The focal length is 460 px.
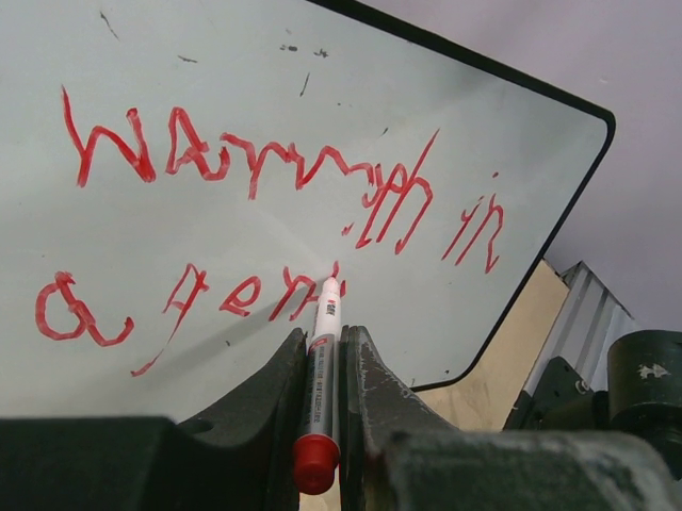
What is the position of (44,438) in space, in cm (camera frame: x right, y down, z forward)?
(-2.2, 1.4, 3.5)

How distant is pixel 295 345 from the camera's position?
0.119 m

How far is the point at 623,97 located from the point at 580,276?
220mm

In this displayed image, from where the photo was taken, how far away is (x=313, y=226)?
198mm

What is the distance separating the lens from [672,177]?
49.2cm

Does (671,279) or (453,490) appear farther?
(671,279)

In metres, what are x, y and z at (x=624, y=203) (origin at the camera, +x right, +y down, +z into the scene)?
(0.340, -0.062, 0.533)

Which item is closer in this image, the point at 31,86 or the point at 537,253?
the point at 31,86

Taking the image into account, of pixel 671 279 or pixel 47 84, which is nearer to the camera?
pixel 47 84

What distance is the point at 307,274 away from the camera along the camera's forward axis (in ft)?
0.693

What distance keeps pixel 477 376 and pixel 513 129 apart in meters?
0.244

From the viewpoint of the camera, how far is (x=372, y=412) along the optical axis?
0.258 feet

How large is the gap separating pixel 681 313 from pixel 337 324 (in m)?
0.584

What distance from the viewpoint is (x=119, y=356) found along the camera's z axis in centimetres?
18.9

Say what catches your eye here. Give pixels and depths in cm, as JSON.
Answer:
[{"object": "red-capped marker", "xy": [327, 314], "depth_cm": 15.6}]

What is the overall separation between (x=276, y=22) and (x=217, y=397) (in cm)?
17.2

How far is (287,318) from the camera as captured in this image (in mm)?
222

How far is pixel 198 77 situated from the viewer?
14.4 cm
